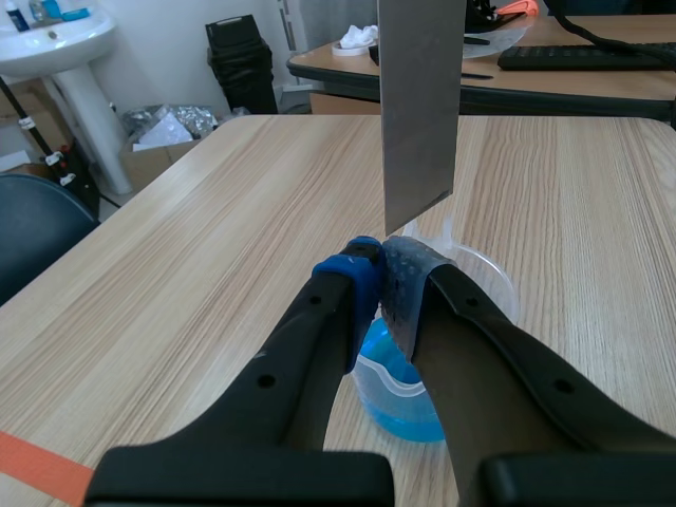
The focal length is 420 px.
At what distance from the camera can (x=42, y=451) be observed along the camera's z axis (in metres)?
0.27

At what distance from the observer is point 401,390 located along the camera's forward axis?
0.627 feet

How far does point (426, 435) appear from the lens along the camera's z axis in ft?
0.72

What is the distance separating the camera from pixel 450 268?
106 mm

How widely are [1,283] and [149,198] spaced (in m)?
0.18

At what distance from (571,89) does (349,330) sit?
23.90 inches

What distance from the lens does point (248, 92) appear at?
2.06 m

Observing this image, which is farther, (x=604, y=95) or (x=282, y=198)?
(x=604, y=95)

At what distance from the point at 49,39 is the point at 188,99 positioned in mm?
621

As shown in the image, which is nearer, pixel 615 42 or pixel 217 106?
pixel 615 42

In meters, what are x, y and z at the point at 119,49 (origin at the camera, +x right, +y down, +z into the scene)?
(-0.957, -0.916, 1.773)

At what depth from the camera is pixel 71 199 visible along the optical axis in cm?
48.2

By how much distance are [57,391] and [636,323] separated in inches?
16.48

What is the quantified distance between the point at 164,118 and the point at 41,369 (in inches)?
65.04

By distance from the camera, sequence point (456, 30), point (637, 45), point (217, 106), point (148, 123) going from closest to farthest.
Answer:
point (456, 30)
point (637, 45)
point (148, 123)
point (217, 106)

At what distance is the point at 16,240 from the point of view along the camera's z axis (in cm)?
44.5

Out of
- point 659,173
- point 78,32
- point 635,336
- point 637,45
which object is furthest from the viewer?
point 78,32

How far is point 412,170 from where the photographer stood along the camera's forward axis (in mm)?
145

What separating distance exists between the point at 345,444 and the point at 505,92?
0.54 meters

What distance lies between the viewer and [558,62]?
0.61 meters

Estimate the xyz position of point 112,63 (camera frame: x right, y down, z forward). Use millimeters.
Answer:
(-994, -856, 1783)

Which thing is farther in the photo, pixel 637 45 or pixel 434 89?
pixel 637 45

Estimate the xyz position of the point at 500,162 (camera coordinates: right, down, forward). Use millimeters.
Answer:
(178, -111, 464)
